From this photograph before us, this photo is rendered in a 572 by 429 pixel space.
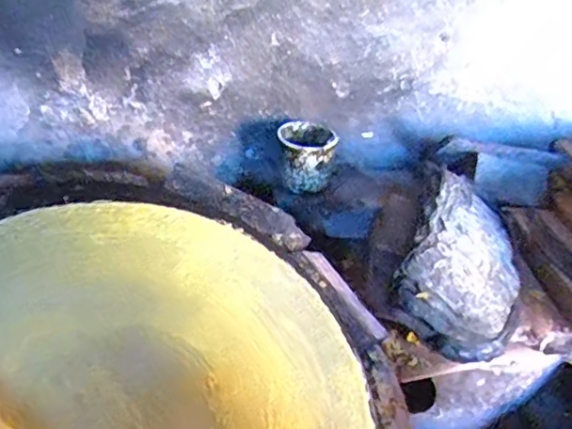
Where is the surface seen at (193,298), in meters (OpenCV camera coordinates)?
(-0.096, 0.087, 0.559)

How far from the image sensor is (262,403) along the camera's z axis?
499 millimetres

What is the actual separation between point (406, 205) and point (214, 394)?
13.51 inches

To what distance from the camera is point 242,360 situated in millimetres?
524

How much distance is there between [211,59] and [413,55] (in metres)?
0.312

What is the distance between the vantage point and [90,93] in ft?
2.830

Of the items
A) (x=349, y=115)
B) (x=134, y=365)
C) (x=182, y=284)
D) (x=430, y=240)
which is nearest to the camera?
(x=134, y=365)

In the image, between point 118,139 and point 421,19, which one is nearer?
point 421,19

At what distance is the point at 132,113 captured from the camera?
2.895 feet

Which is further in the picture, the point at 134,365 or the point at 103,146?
the point at 103,146

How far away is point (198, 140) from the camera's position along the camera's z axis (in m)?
0.914

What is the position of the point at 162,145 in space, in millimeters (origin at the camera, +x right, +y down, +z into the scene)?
(-210, -117, 919)

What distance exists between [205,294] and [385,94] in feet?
1.563

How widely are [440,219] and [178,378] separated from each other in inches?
13.98

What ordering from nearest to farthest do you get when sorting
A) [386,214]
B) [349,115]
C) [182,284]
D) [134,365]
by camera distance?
[134,365] < [182,284] < [386,214] < [349,115]

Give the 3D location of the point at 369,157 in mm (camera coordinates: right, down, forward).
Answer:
(143, -98, 931)

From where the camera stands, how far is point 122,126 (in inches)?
35.38

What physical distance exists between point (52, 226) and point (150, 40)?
0.356 metres

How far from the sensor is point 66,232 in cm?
59.2

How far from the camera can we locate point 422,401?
78.7 centimetres

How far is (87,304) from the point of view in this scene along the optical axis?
533mm

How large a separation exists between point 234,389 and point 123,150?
55.7 cm

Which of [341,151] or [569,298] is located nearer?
[569,298]
